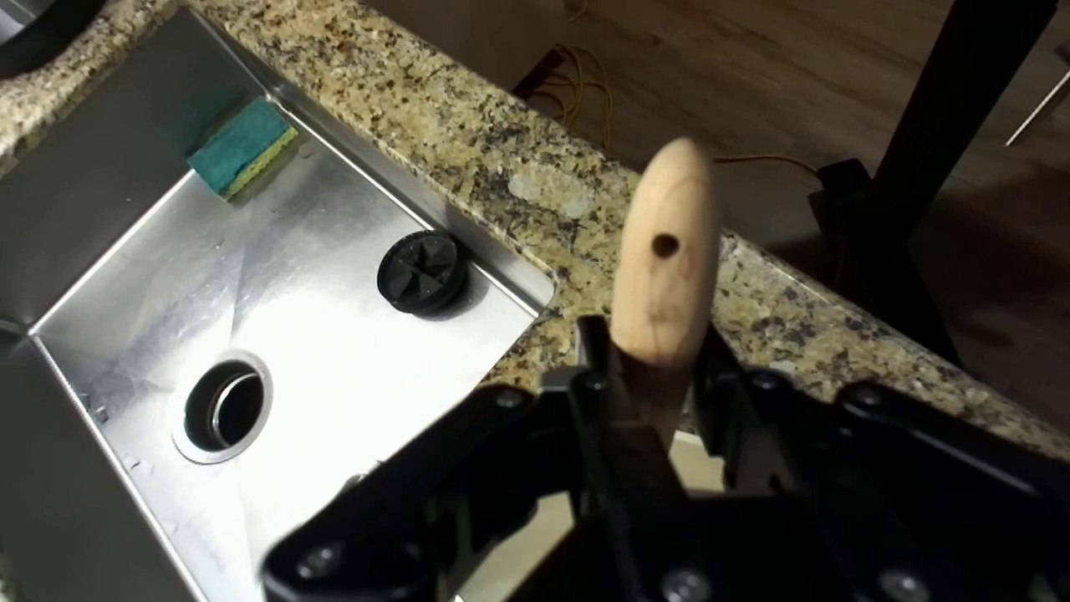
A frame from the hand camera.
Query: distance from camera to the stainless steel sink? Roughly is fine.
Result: The camera sees the stainless steel sink at a depth of 63 cm.
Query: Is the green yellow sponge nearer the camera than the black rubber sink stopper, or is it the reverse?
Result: Looking at the green yellow sponge and the black rubber sink stopper, the camera sits closer to the black rubber sink stopper.
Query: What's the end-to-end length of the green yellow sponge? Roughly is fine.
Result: The longest visible dimension of the green yellow sponge is 11 cm.
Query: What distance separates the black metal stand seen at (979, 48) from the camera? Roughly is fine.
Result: Seen from the camera, the black metal stand seen at (979, 48) lies at a depth of 65 cm.
